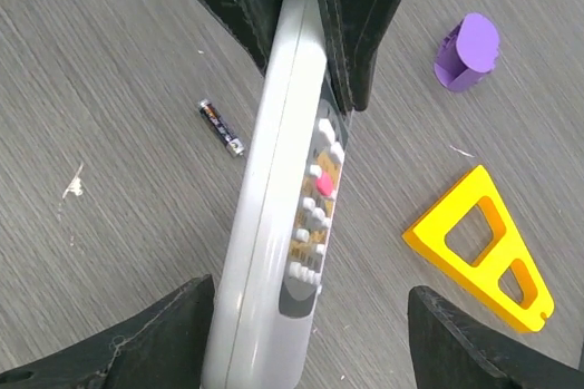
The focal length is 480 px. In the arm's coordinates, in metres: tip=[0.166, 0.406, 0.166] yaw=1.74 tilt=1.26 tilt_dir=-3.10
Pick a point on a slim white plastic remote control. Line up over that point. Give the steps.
Slim white plastic remote control: pixel (271, 279)
Where the gripper would land: (308, 293)
Offset right in the picture ≈ -0.019 m
Offset up in the picture ≈ -0.004 m
Picture right, in the arm's axes = (cos(yaw), sin(yaw)) = (cos(1.74), sin(1.74)) = (-0.168, 0.986)
Picture up, in the arm's axes = (-sin(yaw), cos(yaw)) = (-0.986, -0.168)
Move = offset right × picture right + offset up × picture up = -0.019 × (-0.168, 0.986) + (-0.004) × (-0.986, -0.168) = (0.007, -0.018) m
New position = tip + move = (0.166, 0.406) + (0.007, -0.018) = (0.173, 0.388) m
Distance to move = √(0.007² + (-0.018)²) = 0.019 m
Lined up before the move (within 0.02 m)? 0.019 < 0.02, so yes
